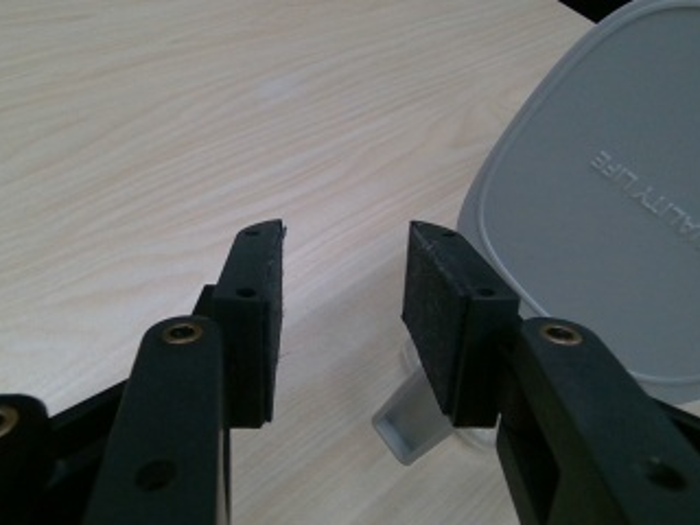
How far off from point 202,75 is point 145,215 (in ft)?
0.44

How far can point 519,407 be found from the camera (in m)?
0.08

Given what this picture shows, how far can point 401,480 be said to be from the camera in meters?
0.20

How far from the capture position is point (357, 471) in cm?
20.0

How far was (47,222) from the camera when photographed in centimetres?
23.3

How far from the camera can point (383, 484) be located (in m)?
0.20

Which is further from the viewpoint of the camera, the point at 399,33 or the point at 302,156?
the point at 399,33

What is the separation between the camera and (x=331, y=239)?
0.882 feet

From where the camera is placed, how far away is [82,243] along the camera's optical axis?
0.23 m

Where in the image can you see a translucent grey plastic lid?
(637, 206)

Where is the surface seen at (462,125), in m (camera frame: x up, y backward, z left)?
(0.101, -0.358, -0.082)

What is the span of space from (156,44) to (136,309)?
0.724ft

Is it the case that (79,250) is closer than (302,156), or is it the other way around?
(79,250)

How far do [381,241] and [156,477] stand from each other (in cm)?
23.1

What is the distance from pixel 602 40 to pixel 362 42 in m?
0.29

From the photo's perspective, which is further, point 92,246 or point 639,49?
point 92,246

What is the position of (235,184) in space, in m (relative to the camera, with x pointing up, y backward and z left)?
(0.046, -0.276, 0.068)

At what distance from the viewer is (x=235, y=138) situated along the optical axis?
11.73 inches
